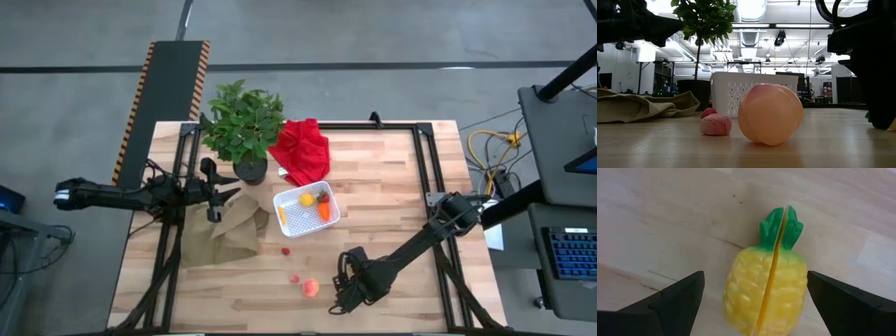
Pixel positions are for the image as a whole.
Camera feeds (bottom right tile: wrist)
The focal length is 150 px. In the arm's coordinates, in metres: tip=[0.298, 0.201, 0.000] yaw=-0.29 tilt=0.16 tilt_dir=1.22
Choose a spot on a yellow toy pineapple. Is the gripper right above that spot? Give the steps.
Yellow toy pineapple: at (767, 292)
Where the gripper would land: (760, 277)
Error right in the picture ≈ 0.001 m
Error up in the picture ≈ 0.004 m
Picture right, in the arm's axes = (cos(yaw), sin(yaw)) = (cos(-0.29), sin(-0.29)) = (0.958, -0.286)
Picture up, in the arm's axes = (-sin(yaw), cos(yaw)) = (0.286, 0.958)
Move = error right × picture right + error up × picture up = 0.001 × (0.958, -0.286) + 0.004 × (0.286, 0.958) = (0.002, 0.004) m
Goal = tip + move = (0.298, 0.201) + (0.002, 0.004) = (0.300, 0.205) m
Length of the move = √(0.002² + 0.004²) = 0.004 m
Lined up (within 0.02 m)? 0.004 < 0.02, so yes
